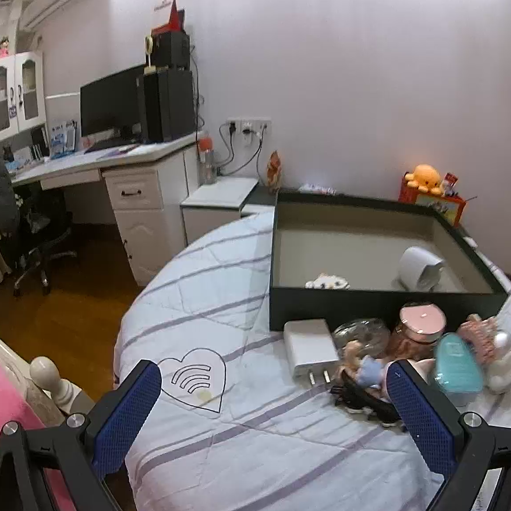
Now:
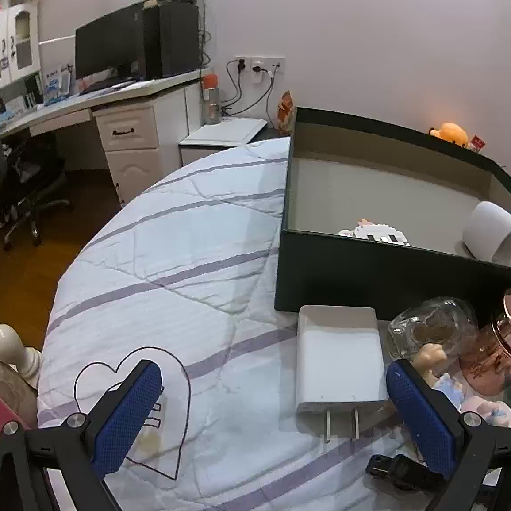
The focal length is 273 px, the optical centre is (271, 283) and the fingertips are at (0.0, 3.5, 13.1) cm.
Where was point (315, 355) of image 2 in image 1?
[297, 345]
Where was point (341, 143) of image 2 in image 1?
[312, 215]
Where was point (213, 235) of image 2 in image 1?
[229, 287]
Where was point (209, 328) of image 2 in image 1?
[233, 338]
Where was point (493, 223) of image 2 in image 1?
[413, 262]
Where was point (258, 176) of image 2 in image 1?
[254, 246]
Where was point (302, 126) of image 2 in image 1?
[283, 205]
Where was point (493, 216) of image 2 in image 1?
[414, 256]
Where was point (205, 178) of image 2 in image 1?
[218, 248]
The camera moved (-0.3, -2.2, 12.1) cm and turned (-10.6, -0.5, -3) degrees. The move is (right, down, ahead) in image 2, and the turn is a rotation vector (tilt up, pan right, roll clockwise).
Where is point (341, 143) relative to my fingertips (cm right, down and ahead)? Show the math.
In image 1: (312, 215)
Lens distortion: too large to triangulate
Depth by eye: about 27.8 cm
Right of the camera: about 8.1 cm
Down from the camera: about -16.2 cm
Offset = (right, down, depth) - fingertips = (8.1, -16.2, 27.8) - (0.0, 3.5, 13.1) = (8.1, -19.7, 14.7) cm
If I closed now, would that point be between the fingertips? no
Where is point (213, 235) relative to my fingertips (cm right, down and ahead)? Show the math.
In image 1: (229, 287)
Lens distortion: too large to triangulate
Depth by eye: about 18.7 cm
Right of the camera: about -4.1 cm
Down from the camera: about -3.4 cm
Offset = (right, down, depth) - fingertips = (-4.1, -3.4, 18.7) - (0.0, 3.5, 13.1) = (-4.1, -6.9, 5.6) cm
If I closed now, would that point be between the fingertips? no
